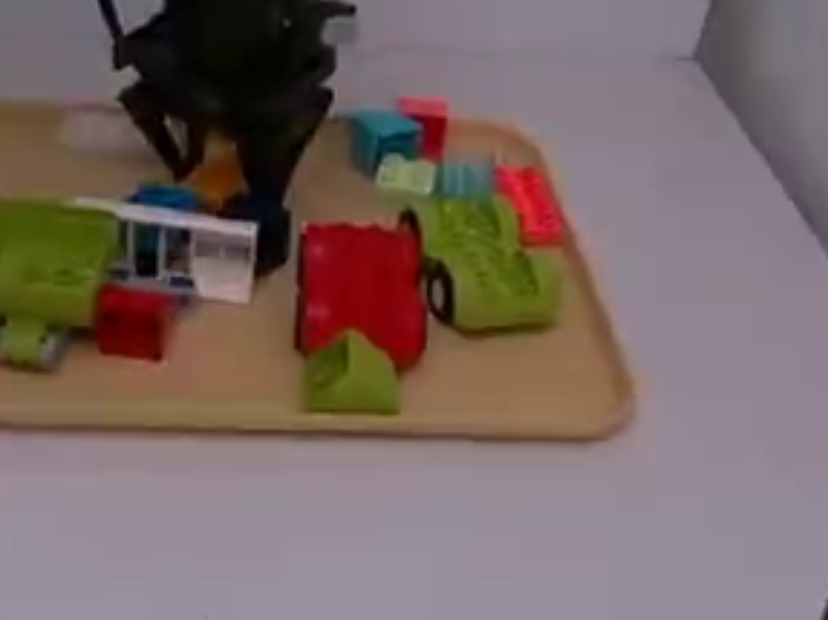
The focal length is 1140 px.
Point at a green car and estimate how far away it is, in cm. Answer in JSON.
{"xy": [483, 281], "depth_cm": 56.5}
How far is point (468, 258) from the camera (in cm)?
57.8
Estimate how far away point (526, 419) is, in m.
0.511
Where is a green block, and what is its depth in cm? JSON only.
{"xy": [350, 379], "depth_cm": 49.7}
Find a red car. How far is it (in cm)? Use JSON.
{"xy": [356, 272], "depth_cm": 55.6}
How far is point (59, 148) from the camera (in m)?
0.676
